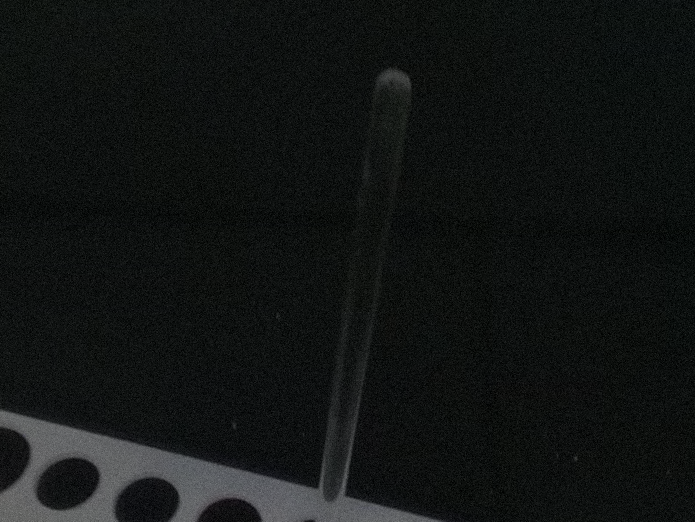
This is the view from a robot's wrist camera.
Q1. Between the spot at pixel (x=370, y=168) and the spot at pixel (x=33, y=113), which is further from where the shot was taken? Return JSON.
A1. {"value": "spot at pixel (x=33, y=113)"}

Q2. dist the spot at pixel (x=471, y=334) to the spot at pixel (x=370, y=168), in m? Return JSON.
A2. {"value_m": 0.277}

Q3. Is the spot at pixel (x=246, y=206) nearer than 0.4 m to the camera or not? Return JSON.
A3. {"value": false}

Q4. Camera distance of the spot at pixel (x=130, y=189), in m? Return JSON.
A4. {"value_m": 0.580}

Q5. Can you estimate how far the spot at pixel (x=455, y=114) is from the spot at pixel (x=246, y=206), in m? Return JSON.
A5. {"value_m": 0.143}

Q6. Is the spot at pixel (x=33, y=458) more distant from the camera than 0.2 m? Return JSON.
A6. {"value": true}

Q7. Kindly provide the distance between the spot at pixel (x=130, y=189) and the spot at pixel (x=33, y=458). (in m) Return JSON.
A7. {"value_m": 0.254}

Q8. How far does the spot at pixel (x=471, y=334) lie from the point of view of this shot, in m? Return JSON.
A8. {"value_m": 0.511}

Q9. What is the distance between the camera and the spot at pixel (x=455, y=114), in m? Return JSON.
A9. {"value_m": 0.629}

